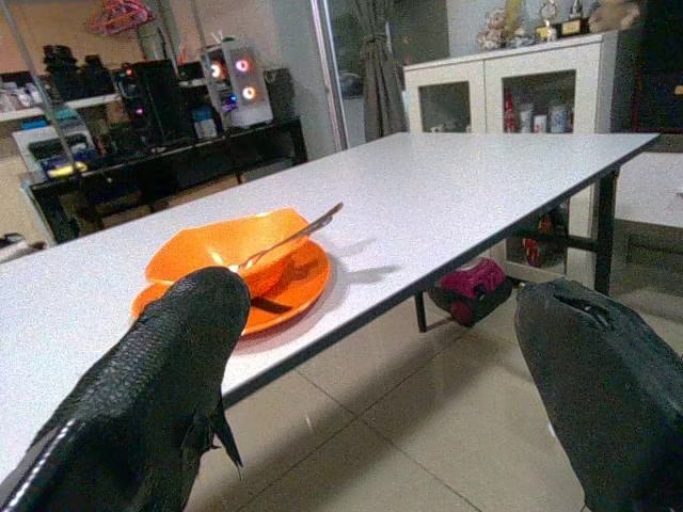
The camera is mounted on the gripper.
which farther the orange plate seen at (288,292) vs the spot at pixel (239,373): The orange plate seen at (288,292)
which farther the metal spoon seen at (292,235) vs the spot at pixel (231,312): The metal spoon seen at (292,235)
which farther the spot at pixel (167,258) vs the spot at pixel (21,417): The spot at pixel (167,258)
which farther the spot at pixel (364,494) vs the spot at pixel (630,379): The spot at pixel (364,494)
distance the orange plate seen at (288,292) to the metal spoon seen at (292,235): 0.064 m
viewer distance to the spot at pixel (557,368): 0.085 m
